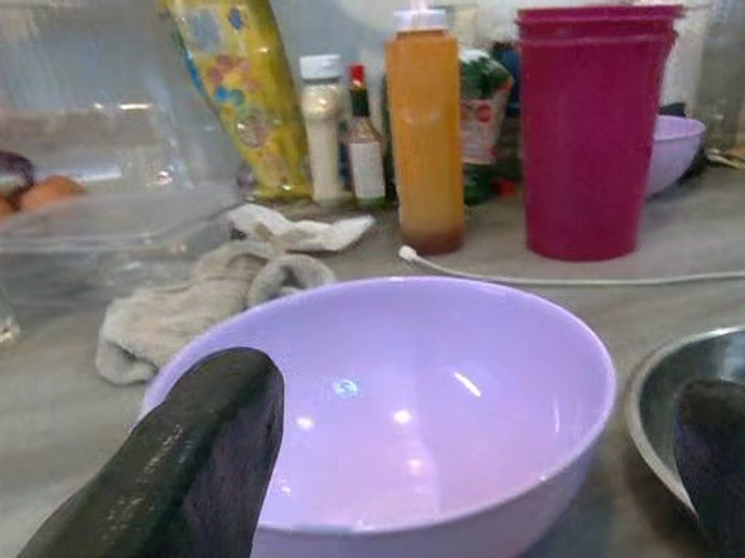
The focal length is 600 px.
Query: Scanning the image column by column from left to right, which do you reach first, the orange bottle at 422,54 or the tall magenta plastic cup?
Result: the orange bottle
Query: Would pulling the tall magenta plastic cup toward the orange bottle at 422,54 mean dragging it to the left in the image?
Result: yes
